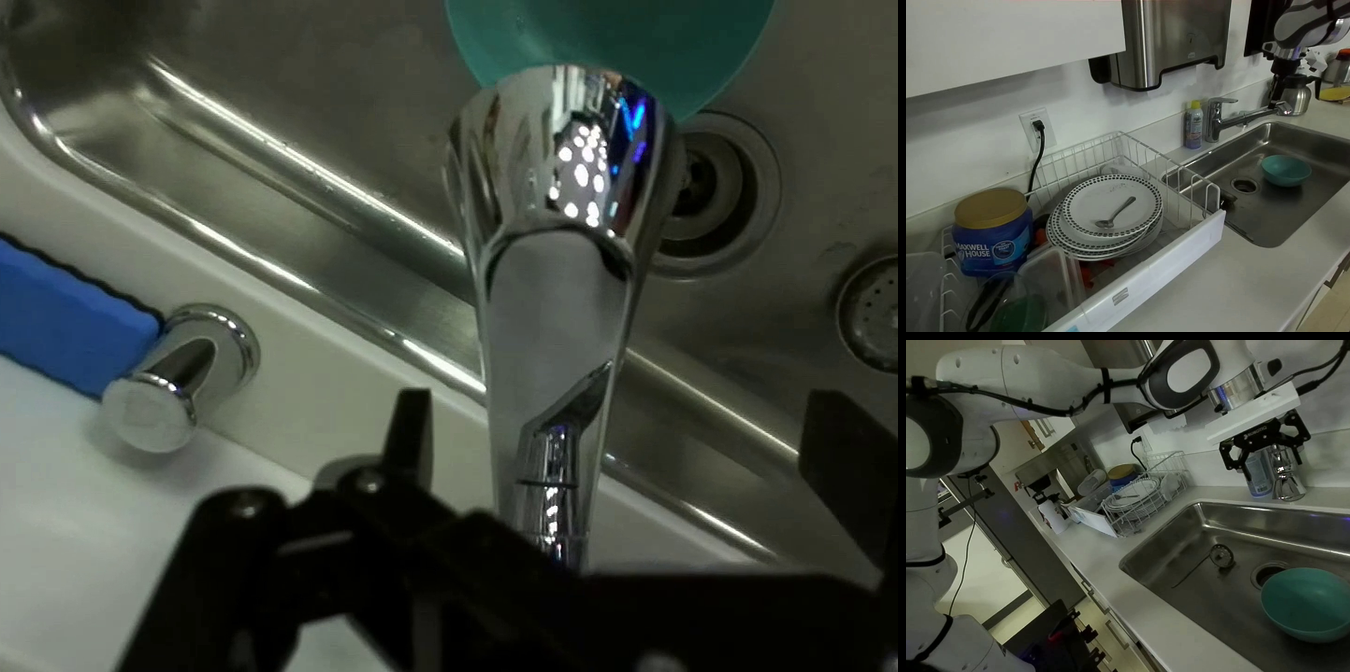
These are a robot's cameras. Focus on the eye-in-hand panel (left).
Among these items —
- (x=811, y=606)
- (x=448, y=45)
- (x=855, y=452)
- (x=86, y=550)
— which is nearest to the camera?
(x=811, y=606)

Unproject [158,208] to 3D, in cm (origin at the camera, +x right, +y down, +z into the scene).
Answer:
(-15.0, -6.6, 36.6)

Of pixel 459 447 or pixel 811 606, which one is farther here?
pixel 459 447

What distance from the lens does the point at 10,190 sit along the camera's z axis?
0.351 metres

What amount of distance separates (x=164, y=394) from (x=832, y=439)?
280 mm

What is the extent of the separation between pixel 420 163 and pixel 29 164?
22.4cm

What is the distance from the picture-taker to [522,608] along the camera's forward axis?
80mm

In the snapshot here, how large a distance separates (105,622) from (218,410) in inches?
4.95

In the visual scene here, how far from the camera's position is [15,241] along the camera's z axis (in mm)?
362

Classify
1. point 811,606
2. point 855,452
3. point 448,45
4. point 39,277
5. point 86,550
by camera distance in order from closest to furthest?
point 811,606, point 855,452, point 86,550, point 39,277, point 448,45

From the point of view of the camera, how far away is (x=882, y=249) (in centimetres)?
45.2

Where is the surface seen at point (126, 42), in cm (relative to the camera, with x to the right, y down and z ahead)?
(-19.0, -17.4, 41.9)

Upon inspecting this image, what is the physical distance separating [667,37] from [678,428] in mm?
256

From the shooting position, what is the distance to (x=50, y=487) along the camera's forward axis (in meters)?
0.329

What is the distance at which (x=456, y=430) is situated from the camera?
1.252 ft

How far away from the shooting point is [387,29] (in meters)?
0.435

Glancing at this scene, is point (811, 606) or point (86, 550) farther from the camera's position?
point (86, 550)

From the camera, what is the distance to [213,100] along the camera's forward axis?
17.78 inches

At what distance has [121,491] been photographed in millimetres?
346

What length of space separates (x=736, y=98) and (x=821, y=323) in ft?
0.577

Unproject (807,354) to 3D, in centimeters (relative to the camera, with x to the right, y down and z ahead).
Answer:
(26.4, 1.3, 49.1)

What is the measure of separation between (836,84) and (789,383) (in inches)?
8.40
